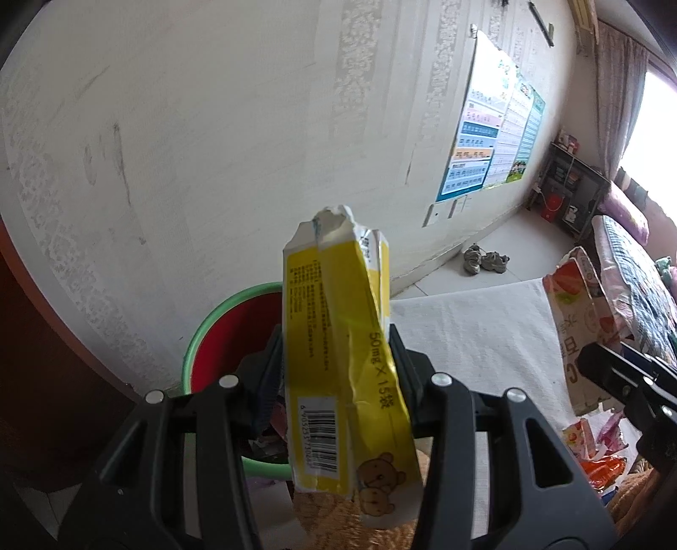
[request] How far away does the flattened yellow box at (339, 339) sit from the point where this was shot in metres? Digits only.
[reply] 0.073
[request] whether the point at (269, 65) is farther from the viewer than the point at (502, 105)
(Y/N)
[reply] N.
[request] does the point at (265, 98) sit closer to the lens than the point at (421, 196) does
(Y/N)
[reply] Y.
[request] What's the distance from my viewpoint to the point at (345, 147) in metres? Digits only.
[reply] 0.446
